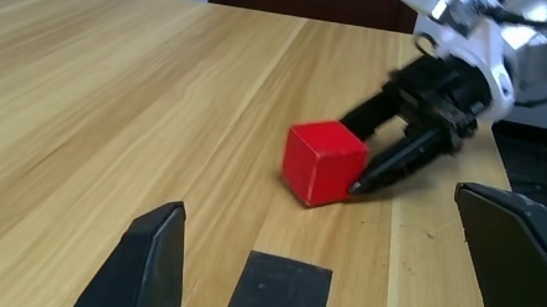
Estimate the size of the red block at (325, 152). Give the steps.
True size: about 5.7 cm
Opposite edges: (325, 122), (325, 204)
Size in pixels = 204 - 122 = 82 px
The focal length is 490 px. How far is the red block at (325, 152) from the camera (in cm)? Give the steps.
Depth = focal length * true size / size in pixels = 490 * 5.7 / 82 = 34.1 cm
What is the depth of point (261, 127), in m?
0.424
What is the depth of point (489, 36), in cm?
30.9
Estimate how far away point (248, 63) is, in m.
0.545
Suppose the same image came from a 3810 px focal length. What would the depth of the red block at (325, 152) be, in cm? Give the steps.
Depth = focal length * true size / size in pixels = 3810 * 5.7 / 82 = 264.8 cm
